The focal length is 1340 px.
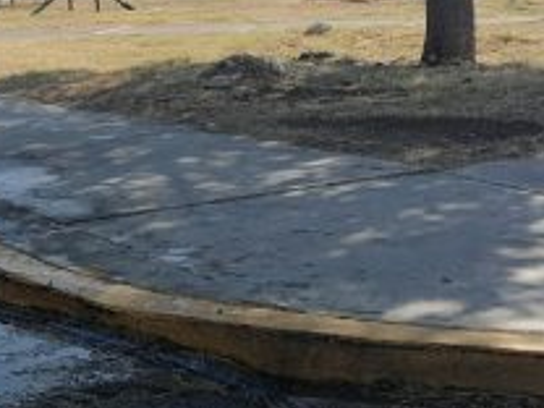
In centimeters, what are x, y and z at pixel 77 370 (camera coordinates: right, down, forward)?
(-76, 65, 517)

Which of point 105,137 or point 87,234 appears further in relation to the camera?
point 105,137

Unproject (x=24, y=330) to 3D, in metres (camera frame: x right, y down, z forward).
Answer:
(-1.07, 0.55, 5.72)

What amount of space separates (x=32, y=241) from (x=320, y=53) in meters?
9.04

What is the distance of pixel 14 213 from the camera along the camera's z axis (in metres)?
7.40

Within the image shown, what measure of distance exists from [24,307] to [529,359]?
234 cm

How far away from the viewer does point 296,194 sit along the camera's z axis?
7639 millimetres

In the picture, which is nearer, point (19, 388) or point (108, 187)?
point (19, 388)

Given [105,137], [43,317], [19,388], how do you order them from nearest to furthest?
[19,388]
[43,317]
[105,137]

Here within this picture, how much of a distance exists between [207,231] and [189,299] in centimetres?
126

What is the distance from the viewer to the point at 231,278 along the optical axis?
592 cm

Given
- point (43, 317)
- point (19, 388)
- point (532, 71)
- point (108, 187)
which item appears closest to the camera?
point (19, 388)

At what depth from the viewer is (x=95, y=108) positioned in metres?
11.6

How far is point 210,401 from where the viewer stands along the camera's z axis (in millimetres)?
4848

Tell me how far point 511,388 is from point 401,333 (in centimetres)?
45

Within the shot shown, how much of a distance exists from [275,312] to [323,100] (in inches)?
243

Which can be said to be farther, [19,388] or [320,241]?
[320,241]

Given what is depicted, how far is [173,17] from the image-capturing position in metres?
26.3

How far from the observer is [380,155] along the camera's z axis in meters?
8.78

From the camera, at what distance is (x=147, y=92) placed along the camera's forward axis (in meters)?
12.3

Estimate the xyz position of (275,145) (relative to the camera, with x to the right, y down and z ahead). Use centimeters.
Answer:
(2, -40, 930)

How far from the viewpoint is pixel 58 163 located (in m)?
8.94

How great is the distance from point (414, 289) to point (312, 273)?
0.50 m
